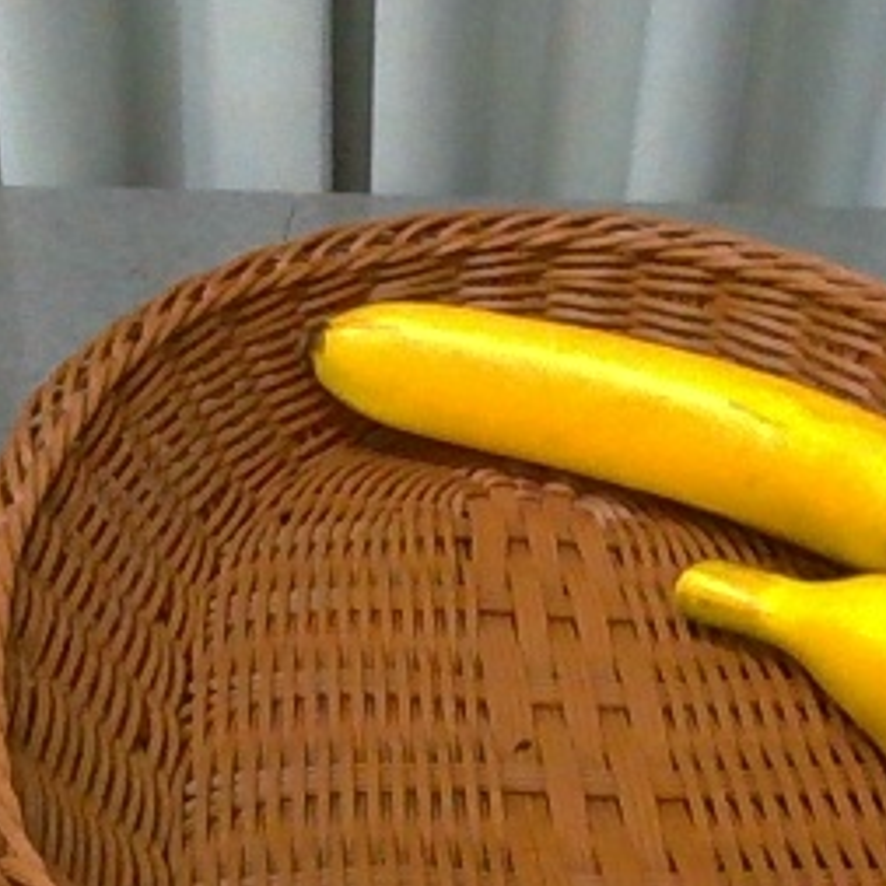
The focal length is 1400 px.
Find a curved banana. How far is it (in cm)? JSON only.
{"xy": [782, 457], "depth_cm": 34.2}
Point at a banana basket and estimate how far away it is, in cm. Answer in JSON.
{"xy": [411, 884], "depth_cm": 27.6}
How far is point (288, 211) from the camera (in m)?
0.62
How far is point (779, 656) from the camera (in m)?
0.34
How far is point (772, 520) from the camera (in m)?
0.35
